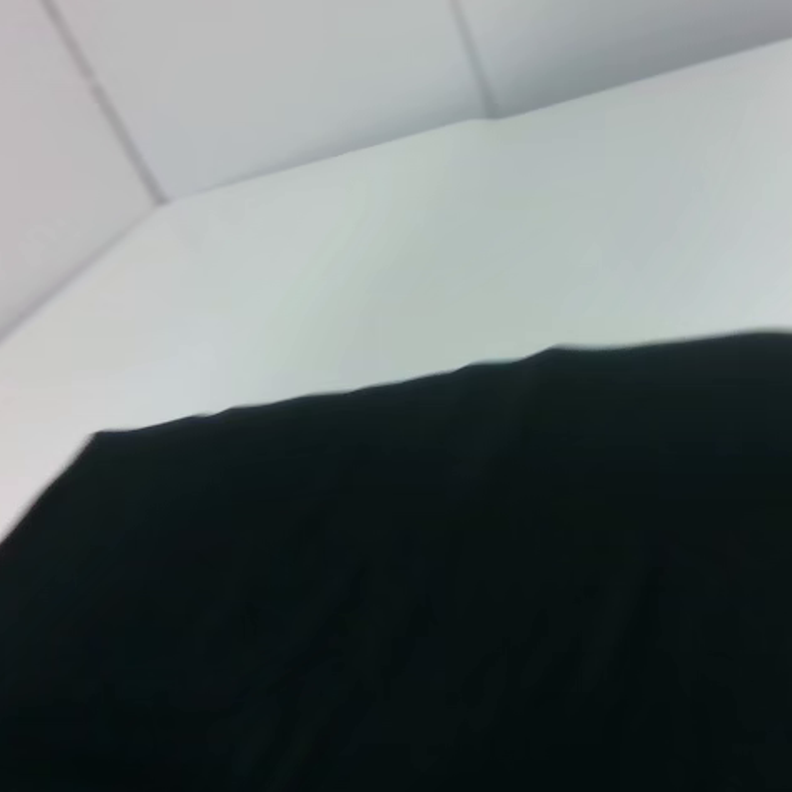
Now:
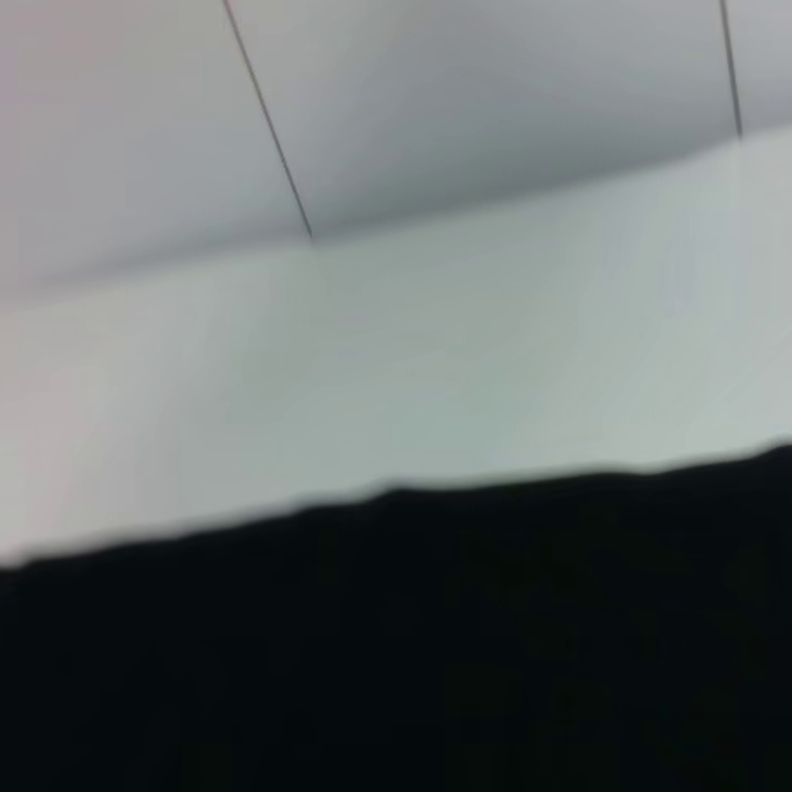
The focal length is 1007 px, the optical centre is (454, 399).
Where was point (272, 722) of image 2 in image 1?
[434, 548]
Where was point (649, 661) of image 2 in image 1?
[787, 505]
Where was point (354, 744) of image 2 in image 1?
[505, 568]
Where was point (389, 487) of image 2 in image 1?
[548, 348]
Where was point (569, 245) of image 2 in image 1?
[751, 113]
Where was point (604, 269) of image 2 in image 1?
[785, 135]
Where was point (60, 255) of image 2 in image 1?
[258, 141]
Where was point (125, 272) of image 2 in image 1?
[316, 156]
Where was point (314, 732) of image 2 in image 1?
[470, 558]
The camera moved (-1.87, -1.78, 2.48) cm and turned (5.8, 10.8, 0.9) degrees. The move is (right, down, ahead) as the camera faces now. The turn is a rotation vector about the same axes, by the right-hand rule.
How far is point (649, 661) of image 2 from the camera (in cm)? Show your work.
Match in image 1: (787, 505)
Lens distortion: small
Corrected for the turn = (787, 505) rotated by (-5.8, -10.8, -0.9) degrees = (592, 599)
Disparity in y = 599 - 661 = -62 px
Pixels from centre = 599 - 399 = 200 px
Depth = (focal length · move down - pixels from centre · move ahead) / disparity = (1007 · (-1.78) - 200 · 2.48) / (-62) = (-1792.46 - 496) / (-62) = -2288.46 / (-62) = 36.9 cm
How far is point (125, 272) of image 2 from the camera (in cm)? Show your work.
Match in image 1: (316, 156)
Lens distortion: small
Corrected for the turn = (316, 156) rotated by (-5.8, -10.8, -0.9) degrees = (116, 257)
Disparity in y = 257 - 272 = -15 px
Pixels from centre = 257 - 399 = -142 px
Depth = (focal length · move down - pixels from centre · move ahead) / disparity = (1007 · (-1.78) - (-142) · 2.48) / (-15) = (-1792.46 - (-352.16)) / (-15) = -1440.3 / (-15) = 96.0 cm
